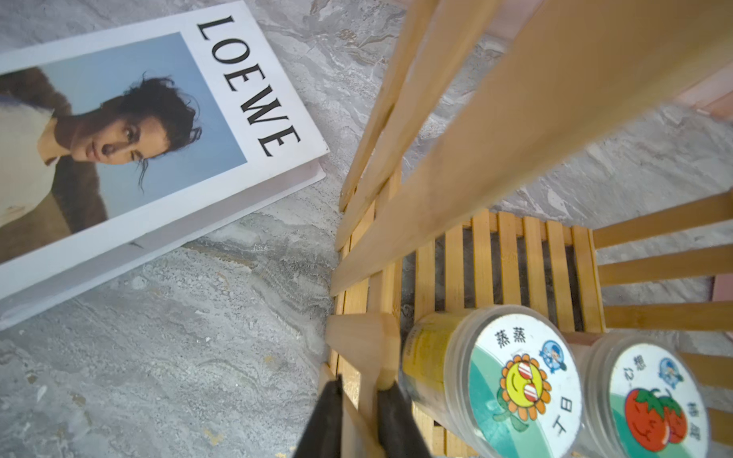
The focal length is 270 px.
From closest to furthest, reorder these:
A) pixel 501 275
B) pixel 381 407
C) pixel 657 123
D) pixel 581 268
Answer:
pixel 381 407 < pixel 501 275 < pixel 581 268 < pixel 657 123

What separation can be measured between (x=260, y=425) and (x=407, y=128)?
9.03 inches

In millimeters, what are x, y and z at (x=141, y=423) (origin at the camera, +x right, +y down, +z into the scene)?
(-163, 132, 187)

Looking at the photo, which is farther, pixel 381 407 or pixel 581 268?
pixel 581 268

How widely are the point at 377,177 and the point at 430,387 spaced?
0.127 m

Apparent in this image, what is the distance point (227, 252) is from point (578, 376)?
26.2cm

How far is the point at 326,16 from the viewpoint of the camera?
32.7 centimetres

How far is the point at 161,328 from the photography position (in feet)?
0.673

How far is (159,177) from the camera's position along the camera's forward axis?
195 millimetres

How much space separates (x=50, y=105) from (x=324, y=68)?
23.2 cm

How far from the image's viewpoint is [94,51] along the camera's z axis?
0.691ft

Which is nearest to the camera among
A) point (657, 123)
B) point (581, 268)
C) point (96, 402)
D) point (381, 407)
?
point (381, 407)

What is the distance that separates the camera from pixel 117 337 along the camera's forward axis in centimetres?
19.7

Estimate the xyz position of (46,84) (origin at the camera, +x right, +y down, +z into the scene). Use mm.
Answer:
(-238, -100, 195)

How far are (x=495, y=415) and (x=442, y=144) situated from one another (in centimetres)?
14.1

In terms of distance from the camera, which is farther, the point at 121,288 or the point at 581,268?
the point at 581,268

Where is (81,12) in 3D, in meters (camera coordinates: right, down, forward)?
(-0.277, -0.197, 0.258)

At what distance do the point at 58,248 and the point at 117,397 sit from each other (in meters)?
0.106

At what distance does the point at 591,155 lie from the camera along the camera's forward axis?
0.371 m

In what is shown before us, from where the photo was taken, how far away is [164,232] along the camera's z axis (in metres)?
0.203

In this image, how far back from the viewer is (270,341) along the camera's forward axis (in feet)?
0.724

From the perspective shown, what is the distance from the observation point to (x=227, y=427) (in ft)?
0.650

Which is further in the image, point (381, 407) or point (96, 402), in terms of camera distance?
point (96, 402)
